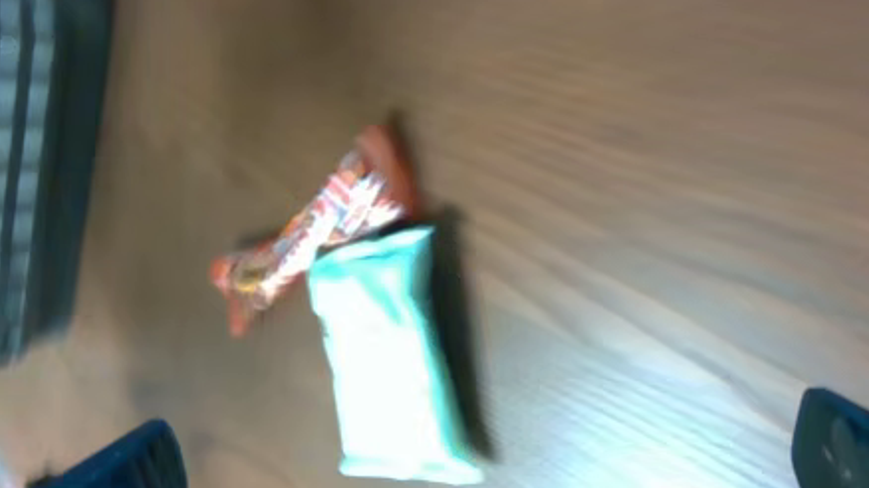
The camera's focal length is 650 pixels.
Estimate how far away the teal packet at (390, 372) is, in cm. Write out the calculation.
Actual size ≈ 12.5 cm
Edges: (363, 240), (412, 479)
Apparent size = √((412 - 363)² + (479 - 240)²) = 244 px
Depth = focal length · actual size / apparent size = 650 · 12.5 / 244 = 33.3 cm
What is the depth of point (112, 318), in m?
0.553
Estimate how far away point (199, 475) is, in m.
0.488
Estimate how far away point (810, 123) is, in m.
0.233
